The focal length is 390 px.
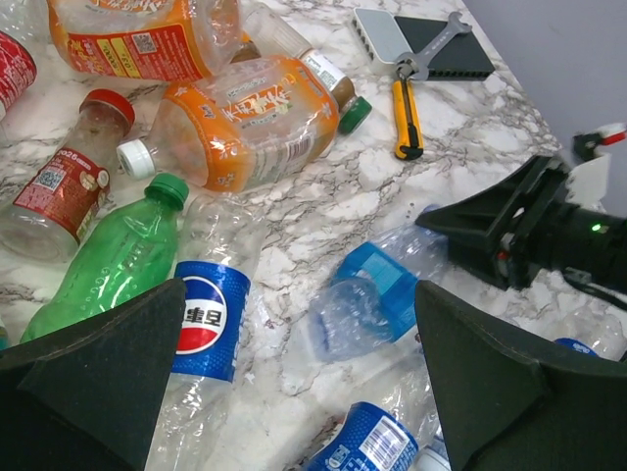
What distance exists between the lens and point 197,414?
9.36 inches

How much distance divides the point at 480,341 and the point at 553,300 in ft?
1.537

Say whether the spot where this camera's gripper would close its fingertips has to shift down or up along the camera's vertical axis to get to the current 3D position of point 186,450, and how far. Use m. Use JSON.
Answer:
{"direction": "down", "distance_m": 0.114}

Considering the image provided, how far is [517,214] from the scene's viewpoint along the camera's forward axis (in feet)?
1.056

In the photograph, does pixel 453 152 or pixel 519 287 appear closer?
pixel 519 287

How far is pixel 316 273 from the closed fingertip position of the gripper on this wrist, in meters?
0.219

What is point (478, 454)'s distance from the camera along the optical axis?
0.301 feet

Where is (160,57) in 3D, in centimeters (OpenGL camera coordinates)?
(-11.8, 13.8, -28.7)

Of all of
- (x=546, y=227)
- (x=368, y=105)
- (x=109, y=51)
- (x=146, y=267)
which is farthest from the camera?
(x=368, y=105)

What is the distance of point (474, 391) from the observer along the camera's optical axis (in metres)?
0.094

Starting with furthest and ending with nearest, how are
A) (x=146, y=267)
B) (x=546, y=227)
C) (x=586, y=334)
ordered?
(x=586, y=334), (x=546, y=227), (x=146, y=267)

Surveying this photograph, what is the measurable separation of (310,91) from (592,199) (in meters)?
0.287

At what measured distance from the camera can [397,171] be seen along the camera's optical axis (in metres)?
0.465

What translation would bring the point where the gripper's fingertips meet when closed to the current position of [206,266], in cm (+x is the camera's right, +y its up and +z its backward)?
(-7.1, 0.1, -12.1)

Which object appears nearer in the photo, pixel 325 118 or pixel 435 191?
pixel 325 118

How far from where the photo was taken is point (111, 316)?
4.13 inches

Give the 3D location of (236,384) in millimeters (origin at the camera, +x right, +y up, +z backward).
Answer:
(-63, -113, -301)

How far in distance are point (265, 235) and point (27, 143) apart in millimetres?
210

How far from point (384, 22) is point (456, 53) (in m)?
0.122

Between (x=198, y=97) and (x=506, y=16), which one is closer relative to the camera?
(x=198, y=97)

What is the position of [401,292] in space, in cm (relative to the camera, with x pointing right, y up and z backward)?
(7.5, -4.7, -34.2)

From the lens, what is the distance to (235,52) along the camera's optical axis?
13.29 inches

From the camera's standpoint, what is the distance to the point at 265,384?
0.310m

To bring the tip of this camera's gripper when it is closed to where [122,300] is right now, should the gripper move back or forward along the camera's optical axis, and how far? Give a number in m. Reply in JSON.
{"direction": "forward", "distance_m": 0.098}

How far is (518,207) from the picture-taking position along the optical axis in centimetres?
32.1

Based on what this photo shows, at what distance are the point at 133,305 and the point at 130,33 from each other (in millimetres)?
246

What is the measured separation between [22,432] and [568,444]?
0.093 meters
